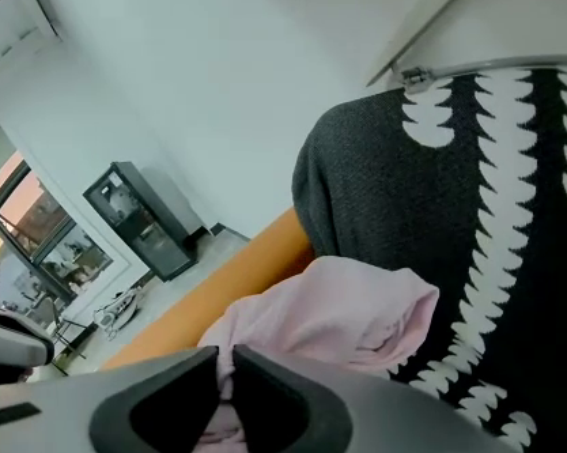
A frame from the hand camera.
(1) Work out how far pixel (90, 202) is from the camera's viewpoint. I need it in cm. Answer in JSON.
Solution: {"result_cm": 103.6}
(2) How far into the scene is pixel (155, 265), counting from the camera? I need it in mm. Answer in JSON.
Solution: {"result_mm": 1373}
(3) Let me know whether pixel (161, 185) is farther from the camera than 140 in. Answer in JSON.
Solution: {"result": false}
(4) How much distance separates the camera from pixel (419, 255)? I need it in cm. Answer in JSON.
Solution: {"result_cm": 19.7}
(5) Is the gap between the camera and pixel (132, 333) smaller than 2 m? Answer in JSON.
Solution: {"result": true}
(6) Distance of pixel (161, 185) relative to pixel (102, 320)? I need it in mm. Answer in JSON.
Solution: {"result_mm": 1226}
